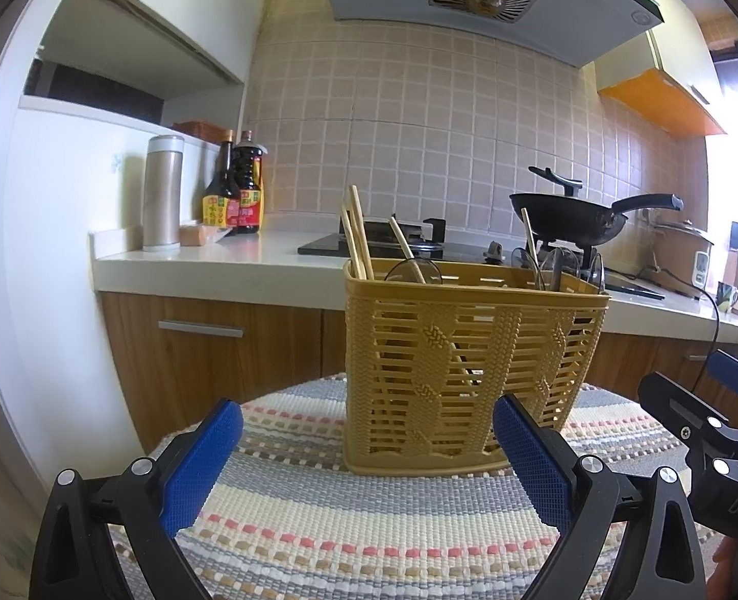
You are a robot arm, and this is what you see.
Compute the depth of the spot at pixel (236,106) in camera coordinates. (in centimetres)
79.2 centimetres or so.
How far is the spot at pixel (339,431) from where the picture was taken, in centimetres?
It's about 25.1 centimetres away.
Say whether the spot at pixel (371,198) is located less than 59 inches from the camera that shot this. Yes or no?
yes
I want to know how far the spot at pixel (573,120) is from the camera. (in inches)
It's 30.9 inches away.
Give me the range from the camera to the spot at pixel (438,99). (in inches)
Somewhere near 31.7 inches.
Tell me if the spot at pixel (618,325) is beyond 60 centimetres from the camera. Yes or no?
no
